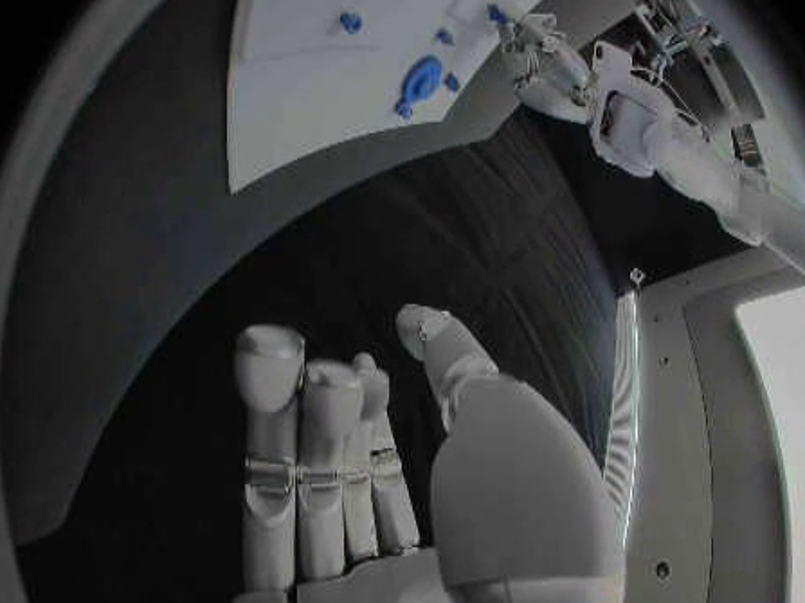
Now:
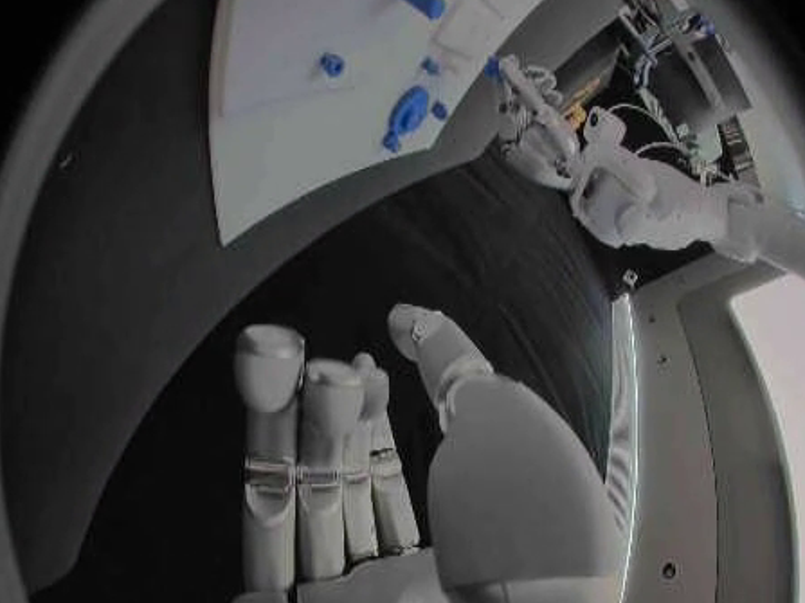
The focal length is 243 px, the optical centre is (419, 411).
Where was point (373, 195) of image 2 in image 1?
[383, 163]
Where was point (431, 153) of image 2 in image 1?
[442, 126]
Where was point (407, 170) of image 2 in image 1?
[418, 140]
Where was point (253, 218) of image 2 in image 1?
[263, 168]
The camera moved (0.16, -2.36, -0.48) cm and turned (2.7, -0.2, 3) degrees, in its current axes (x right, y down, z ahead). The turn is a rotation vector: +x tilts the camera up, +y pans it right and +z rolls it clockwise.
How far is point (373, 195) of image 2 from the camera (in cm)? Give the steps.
Match in image 1: (383, 163)
Lens distortion: too large to triangulate
Depth ≈ 36.4 cm
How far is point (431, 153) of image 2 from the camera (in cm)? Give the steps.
Match in image 1: (442, 126)
Lens distortion: too large to triangulate
Depth ≈ 38.8 cm
